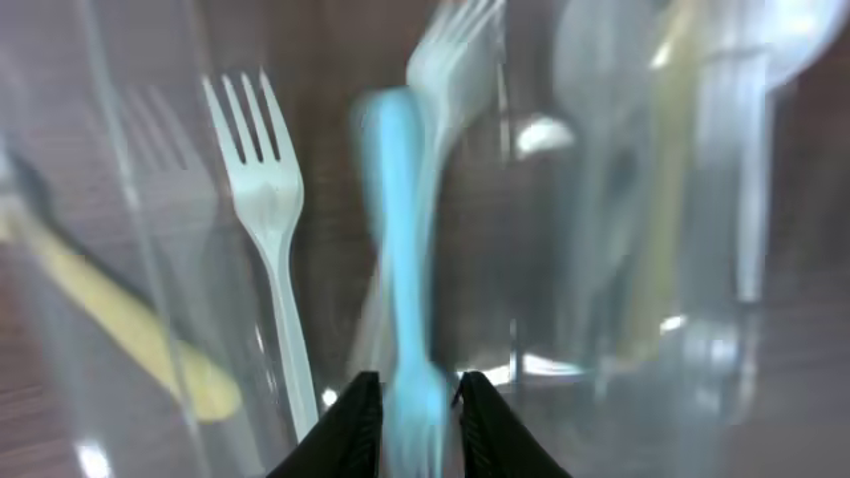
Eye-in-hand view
### How far left/right, up/down and in/out from the fingertips is the white fork at (263, 213)?
a: right 67 mm, up 4 mm, forward 94 mm
b: left 67 mm, up 4 mm, forward 94 mm
b

### Compute the distance between the fingertips and the yellow utensil at (126, 325).
a: 149 mm
b: 369 mm
c: 235 mm
a

### Is the blue fork at (396, 226) right of the gripper or left of it?
a: right
b: left
b

### How far ahead of your fingertips is the blue fork at (396, 226), counting only the way the gripper faces?
a: 96 mm
b: 205 mm
a

